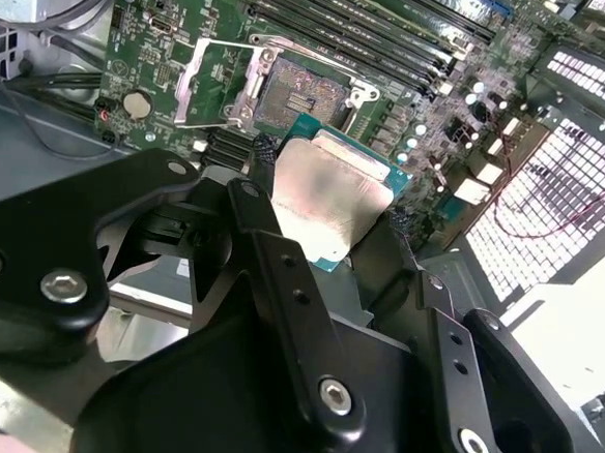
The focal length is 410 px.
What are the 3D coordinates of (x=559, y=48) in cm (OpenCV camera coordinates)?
(17.3, -12.0, 27.7)

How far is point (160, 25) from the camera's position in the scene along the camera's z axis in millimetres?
271

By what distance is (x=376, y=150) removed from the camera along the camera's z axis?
0.33 meters

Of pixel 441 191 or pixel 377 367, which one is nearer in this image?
pixel 377 367

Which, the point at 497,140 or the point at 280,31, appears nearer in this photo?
the point at 280,31

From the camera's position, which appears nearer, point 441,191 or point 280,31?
point 280,31

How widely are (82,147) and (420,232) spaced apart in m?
0.29

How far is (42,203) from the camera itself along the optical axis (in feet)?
0.24

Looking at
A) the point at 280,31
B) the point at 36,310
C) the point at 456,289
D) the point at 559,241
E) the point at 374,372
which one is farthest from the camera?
the point at 456,289

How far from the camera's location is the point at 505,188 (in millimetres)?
313

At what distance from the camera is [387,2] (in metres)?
0.27

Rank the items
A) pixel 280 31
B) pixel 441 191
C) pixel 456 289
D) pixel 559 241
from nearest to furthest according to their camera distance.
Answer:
pixel 559 241
pixel 280 31
pixel 456 289
pixel 441 191

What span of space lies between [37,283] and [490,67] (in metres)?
0.32

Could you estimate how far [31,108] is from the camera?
31.4 centimetres

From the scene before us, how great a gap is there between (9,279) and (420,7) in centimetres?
28.5

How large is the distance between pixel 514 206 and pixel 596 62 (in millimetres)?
101

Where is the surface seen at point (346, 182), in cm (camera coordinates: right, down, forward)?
(1.5, -1.5, 14.3)

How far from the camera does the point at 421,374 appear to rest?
85mm

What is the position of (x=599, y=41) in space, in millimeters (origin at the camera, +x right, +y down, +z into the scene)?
(156, -97, 217)

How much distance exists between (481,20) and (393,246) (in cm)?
22.2

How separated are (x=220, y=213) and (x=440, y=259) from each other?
26.6 cm

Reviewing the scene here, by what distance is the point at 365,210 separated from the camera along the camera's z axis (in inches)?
5.81

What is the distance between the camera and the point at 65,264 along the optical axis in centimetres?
6.6
